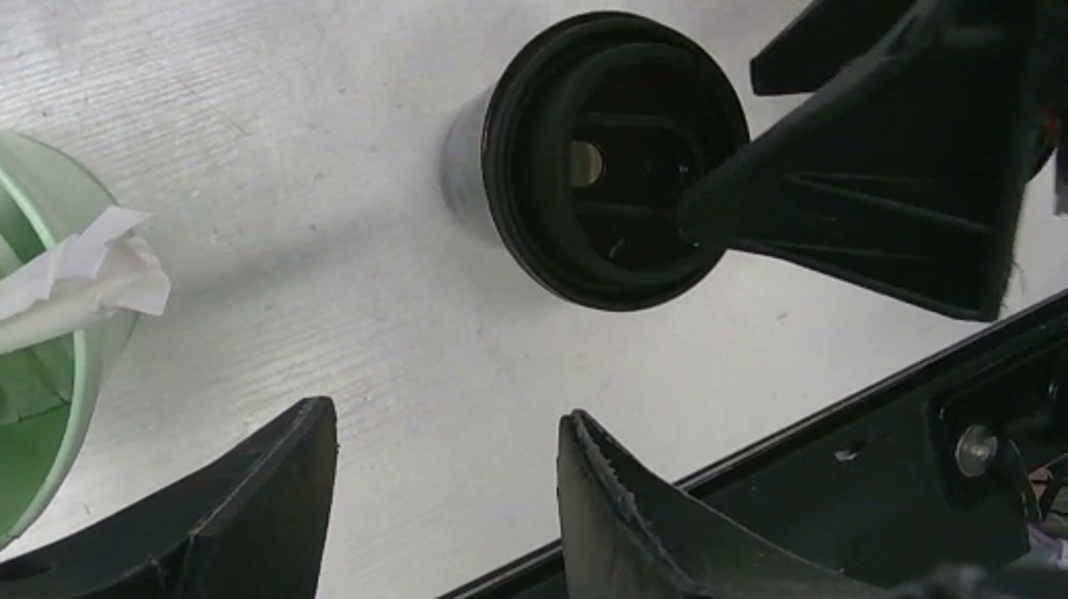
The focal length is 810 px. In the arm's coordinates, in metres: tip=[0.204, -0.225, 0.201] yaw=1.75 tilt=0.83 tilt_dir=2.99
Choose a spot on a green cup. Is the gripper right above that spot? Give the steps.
Green cup: at (7, 468)
Going straight down, the gripper lands at: (307, 320)
Error right in the image ≈ -0.085 m
Error up in the image ≈ -0.018 m
Image right, in the arm's axes = (cos(yaw), sin(yaw)) = (cos(1.75), sin(1.75)) = (-0.178, 0.984)
Image up, in the arm's axes = (-sin(yaw), cos(yaw)) = (-0.984, -0.178)
Move = error right × image right + error up × image up = -0.085 × (-0.178, 0.984) + (-0.018) × (-0.984, -0.178) = (0.033, -0.080) m
New position = tip + move = (0.204, -0.225) + (0.033, -0.080) = (0.237, -0.305) m
Length of the move = √(0.033² + (-0.080)²) = 0.087 m
Lined up (within 0.02 m)? 0.087 ≥ 0.02, so no
